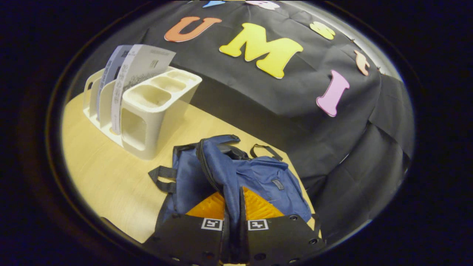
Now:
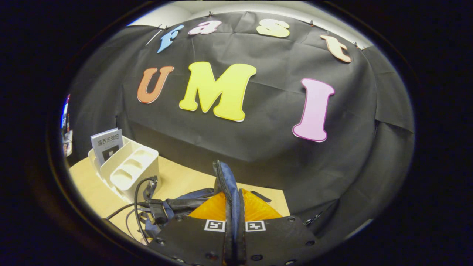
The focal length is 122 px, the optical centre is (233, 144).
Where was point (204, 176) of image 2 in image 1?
[222, 122]
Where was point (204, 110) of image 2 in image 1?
[247, 59]
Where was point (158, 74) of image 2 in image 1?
[200, 21]
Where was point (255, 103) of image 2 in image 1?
[294, 70]
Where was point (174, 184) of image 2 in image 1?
[191, 124]
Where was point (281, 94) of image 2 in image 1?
[314, 72]
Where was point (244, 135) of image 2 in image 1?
[278, 90]
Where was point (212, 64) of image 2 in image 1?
[267, 30]
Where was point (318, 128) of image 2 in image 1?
[332, 106]
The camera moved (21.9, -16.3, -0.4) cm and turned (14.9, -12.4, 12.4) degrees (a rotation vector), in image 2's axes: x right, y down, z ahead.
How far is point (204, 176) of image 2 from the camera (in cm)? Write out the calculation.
In image 1: (222, 122)
Lens distortion: too large to triangulate
Estimated depth ≈ 62.8 cm
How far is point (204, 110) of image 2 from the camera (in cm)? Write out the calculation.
In image 1: (247, 59)
Lens distortion: too large to triangulate
Estimated depth ≈ 53.1 cm
